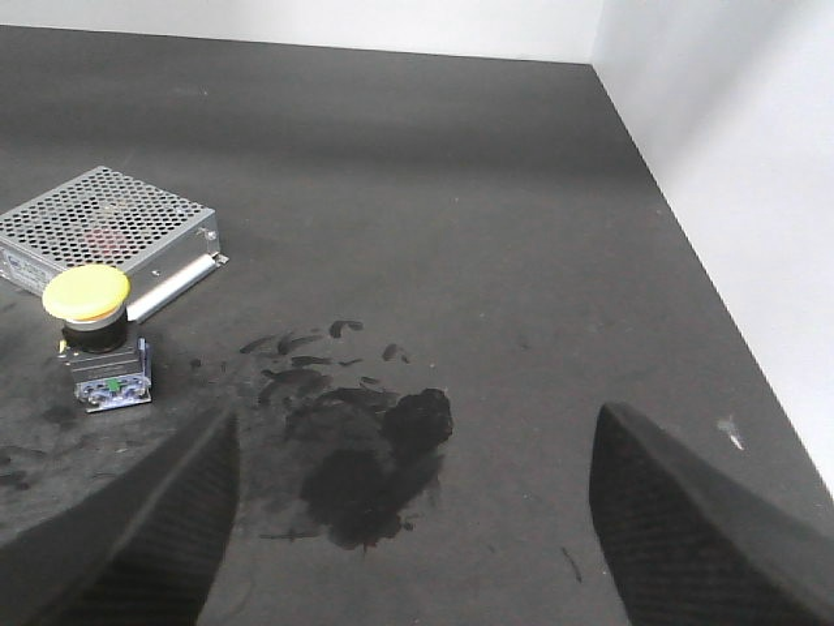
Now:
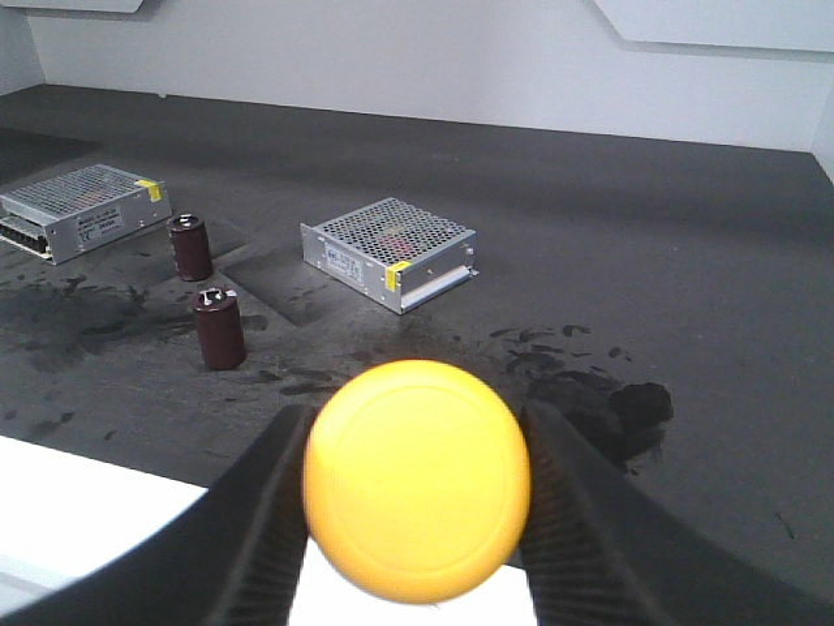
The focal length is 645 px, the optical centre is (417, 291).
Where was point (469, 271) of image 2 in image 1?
[215, 260]
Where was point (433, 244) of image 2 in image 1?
[155, 236]
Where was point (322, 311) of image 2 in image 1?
[5, 346]
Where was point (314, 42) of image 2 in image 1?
out of view
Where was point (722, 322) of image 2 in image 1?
[506, 292]
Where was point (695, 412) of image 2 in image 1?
[477, 423]
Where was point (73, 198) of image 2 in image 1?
out of view
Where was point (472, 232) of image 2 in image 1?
[210, 212]
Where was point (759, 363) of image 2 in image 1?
[543, 341]
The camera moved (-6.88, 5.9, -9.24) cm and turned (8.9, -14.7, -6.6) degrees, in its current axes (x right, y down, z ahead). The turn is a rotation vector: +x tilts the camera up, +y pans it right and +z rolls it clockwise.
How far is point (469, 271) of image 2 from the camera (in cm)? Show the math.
In image 1: (215, 260)
Lens distortion: small
With the camera's turn undone = (215, 260) rotated by (-8.9, 14.7, 6.6) degrees = (385, 347)
Parallax in x = 385 - 469 = -84 px
Pixels from centre = 385 - 417 = -32 px
Depth = (focal length × move right - pixels from centre × move ahead) / parallax = (645 × (-6.88) - (-32) × (-9.24)) / (-84) = (-4437.6 - 295.68) / (-84) = -4733.28 / (-84) = 56.3 cm
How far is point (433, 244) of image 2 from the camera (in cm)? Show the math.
In image 1: (155, 236)
Lens distortion: small
With the camera's turn undone = (155, 236) rotated by (-8.9, 14.7, 6.6) degrees = (335, 318)
Parallax in x = 335 - 433 = -98 px
Pixels from centre = 335 - 417 = -82 px
Depth = (focal length × move right - pixels from centre × move ahead) / parallax = (645 × (-6.88) - (-82) × (-9.24)) / (-98) = (-4437.6 - 757.68) / (-98) = -5195.28 / (-98) = 53.0 cm
